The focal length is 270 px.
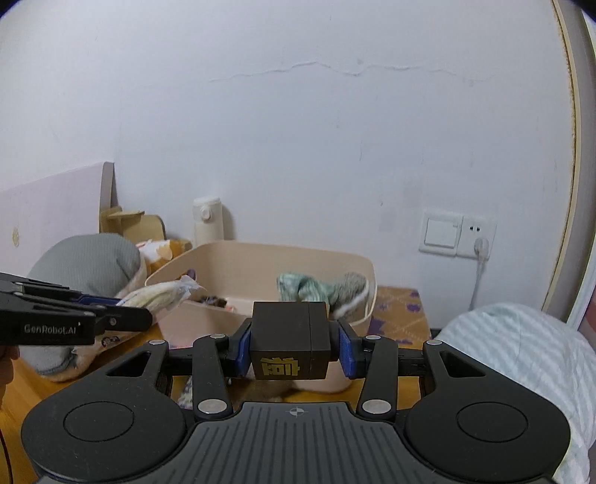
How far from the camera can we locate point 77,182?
618 millimetres

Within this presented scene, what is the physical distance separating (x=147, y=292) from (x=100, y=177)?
623mm

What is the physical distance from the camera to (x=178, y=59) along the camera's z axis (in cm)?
48.7

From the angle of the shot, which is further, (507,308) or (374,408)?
(507,308)

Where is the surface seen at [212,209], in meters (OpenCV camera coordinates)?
(-0.172, -0.106, 0.547)

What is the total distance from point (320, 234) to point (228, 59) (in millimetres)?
444

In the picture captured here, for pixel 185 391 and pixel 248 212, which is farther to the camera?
pixel 248 212

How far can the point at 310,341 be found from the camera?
0.379ft

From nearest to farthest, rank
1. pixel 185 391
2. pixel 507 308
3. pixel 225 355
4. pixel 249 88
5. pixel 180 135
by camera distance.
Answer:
pixel 225 355
pixel 185 391
pixel 507 308
pixel 249 88
pixel 180 135

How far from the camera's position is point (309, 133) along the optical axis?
1.661ft

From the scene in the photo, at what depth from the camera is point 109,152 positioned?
0.617m

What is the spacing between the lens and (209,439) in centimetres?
4.6

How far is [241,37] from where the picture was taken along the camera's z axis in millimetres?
447

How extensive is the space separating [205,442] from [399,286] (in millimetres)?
589

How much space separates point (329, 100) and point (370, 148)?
12.3cm

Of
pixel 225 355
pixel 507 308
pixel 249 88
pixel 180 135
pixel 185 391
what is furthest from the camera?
pixel 180 135

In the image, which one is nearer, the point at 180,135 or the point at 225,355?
the point at 225,355

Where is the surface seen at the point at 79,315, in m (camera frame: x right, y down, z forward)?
(-0.120, 0.030, 0.117)

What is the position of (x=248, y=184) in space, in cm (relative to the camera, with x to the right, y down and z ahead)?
(-10.2, -16.5, 57.3)

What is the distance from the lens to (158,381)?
0.066 metres

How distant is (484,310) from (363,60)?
53.7 centimetres

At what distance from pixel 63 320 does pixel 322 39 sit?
593 mm

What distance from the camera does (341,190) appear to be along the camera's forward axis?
0.536m
